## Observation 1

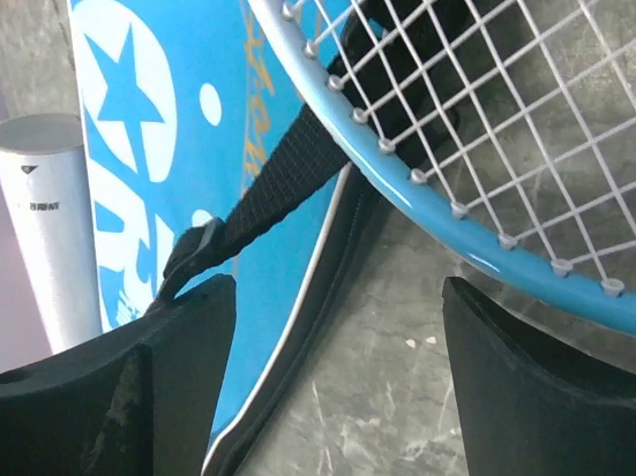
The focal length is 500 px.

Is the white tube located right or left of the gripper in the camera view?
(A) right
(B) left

B

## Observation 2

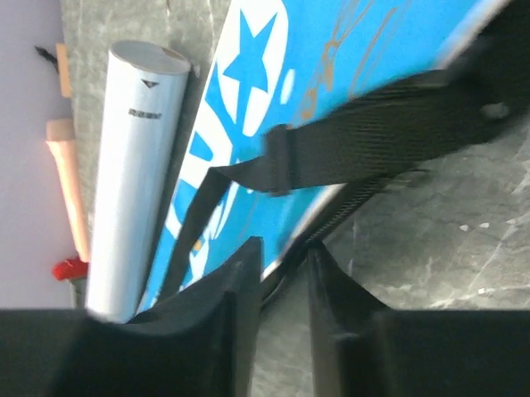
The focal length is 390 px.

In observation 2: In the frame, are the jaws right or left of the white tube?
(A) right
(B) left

A

